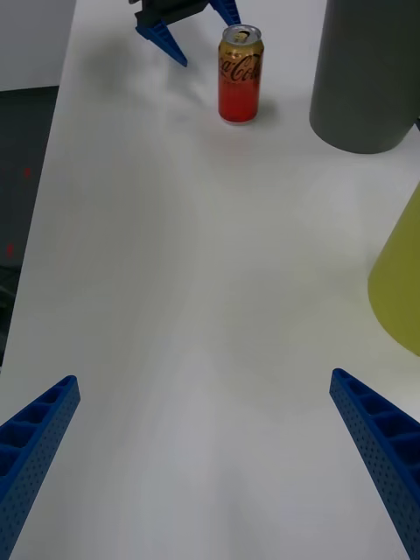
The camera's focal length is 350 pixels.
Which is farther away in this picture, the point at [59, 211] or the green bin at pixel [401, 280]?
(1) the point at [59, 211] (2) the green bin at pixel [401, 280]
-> (1) the point at [59, 211]
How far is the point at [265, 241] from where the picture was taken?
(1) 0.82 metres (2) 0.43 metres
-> (2) 0.43 metres
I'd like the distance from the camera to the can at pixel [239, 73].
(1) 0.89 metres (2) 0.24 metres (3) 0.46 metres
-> (3) 0.46 metres
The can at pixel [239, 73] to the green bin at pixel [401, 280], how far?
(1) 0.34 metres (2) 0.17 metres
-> (1) 0.34 metres
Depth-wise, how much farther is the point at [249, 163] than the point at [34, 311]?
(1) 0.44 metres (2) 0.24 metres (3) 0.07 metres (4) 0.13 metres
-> (4) 0.13 metres
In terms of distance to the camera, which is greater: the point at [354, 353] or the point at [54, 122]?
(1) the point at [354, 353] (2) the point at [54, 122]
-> (2) the point at [54, 122]
